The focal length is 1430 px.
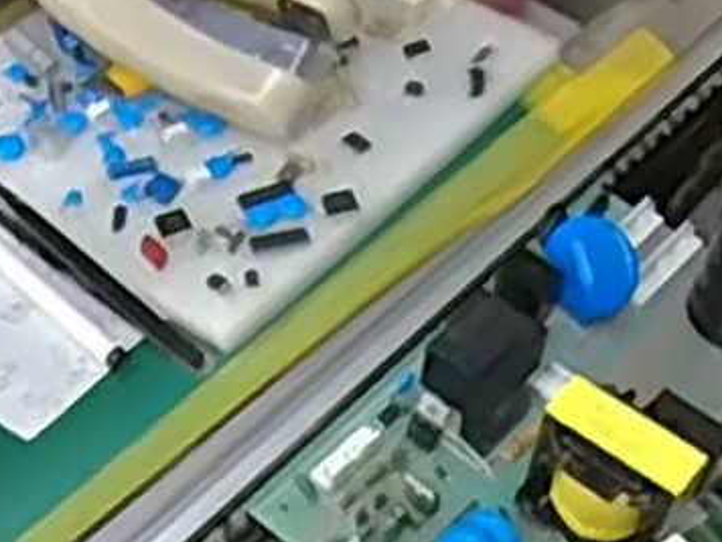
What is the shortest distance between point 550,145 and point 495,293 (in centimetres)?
8.5

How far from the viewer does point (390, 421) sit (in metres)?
0.44

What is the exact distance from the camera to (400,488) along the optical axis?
419mm

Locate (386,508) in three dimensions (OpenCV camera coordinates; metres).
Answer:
(0.007, 0.069, 0.415)

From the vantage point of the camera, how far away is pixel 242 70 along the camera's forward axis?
48.6 cm

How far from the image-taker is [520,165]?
1.686ft

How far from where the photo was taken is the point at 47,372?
1.419 feet

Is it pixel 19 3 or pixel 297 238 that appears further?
pixel 19 3

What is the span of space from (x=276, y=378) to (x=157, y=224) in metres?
0.07

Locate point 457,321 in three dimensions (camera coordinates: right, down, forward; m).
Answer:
(0.029, 0.016, 0.446)

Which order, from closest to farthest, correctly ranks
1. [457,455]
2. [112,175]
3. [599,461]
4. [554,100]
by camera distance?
[599,461], [457,455], [112,175], [554,100]

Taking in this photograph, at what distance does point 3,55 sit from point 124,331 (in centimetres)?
13.0

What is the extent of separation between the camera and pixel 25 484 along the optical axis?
0.41m

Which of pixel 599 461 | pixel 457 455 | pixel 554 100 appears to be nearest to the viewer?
pixel 599 461

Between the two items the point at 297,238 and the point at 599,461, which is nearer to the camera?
the point at 599,461

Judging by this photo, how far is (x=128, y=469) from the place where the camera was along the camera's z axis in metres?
0.41

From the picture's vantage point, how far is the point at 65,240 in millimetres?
460

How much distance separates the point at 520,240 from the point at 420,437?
79 mm

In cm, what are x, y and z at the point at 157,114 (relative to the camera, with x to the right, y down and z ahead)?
(-7.1, -5.4, 49.9)

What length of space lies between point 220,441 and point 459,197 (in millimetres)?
130

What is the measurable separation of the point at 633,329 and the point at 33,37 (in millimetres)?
235

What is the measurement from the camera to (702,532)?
1.334 feet
